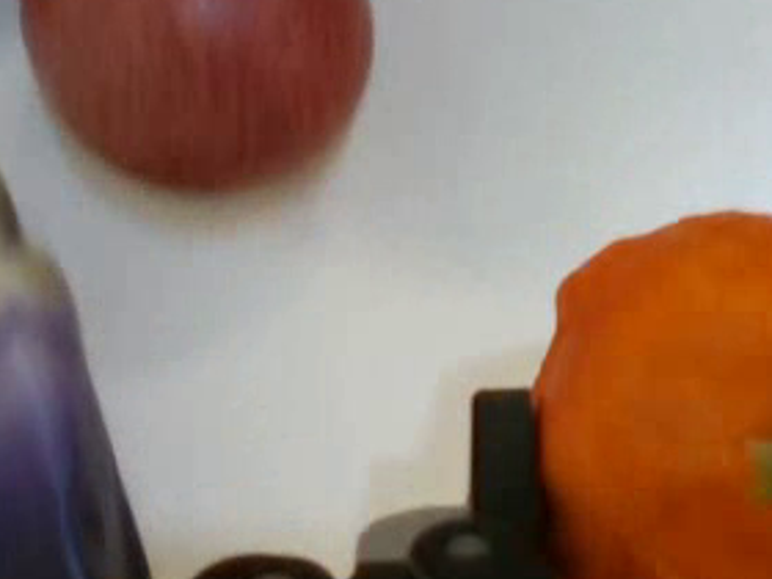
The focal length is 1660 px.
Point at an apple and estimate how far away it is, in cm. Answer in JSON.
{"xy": [199, 12], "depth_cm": 28.4}
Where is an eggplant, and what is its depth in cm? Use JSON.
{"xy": [20, 481], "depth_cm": 28.5}
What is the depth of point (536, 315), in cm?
32.2
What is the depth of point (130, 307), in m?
0.328
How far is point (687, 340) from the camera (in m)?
0.160
